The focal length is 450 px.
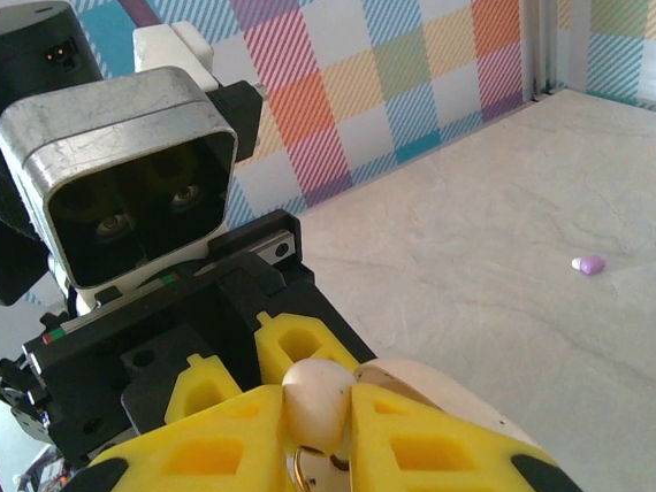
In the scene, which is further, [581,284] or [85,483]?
[581,284]

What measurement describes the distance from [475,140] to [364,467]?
0.686 meters

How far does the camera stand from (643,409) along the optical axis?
33.3 centimetres

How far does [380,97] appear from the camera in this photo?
2.328ft

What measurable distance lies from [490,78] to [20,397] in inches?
30.89

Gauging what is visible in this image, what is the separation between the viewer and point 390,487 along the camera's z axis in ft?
0.186

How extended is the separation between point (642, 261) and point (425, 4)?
46.4cm

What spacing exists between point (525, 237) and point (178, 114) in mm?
479

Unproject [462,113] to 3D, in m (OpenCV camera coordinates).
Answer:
(0.231, -0.230, 0.785)

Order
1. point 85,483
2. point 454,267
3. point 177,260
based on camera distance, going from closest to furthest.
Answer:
point 85,483, point 177,260, point 454,267

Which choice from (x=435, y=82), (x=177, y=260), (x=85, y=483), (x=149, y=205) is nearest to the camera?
(x=85, y=483)

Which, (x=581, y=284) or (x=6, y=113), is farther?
(x=581, y=284)

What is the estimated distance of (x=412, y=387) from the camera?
0.101 metres

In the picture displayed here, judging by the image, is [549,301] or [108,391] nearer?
[108,391]

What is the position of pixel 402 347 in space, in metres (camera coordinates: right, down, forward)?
(0.070, 0.097, 0.434)

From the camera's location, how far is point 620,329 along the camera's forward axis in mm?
386

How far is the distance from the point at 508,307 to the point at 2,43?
42.3 cm

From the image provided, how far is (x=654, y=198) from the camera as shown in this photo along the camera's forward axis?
492 millimetres

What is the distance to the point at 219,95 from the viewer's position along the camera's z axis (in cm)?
11.0

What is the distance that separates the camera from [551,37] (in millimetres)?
745

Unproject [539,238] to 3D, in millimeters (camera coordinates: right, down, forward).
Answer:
(226, -8, 493)

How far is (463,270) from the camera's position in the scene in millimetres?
488

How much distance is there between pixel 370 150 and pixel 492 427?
2.253ft
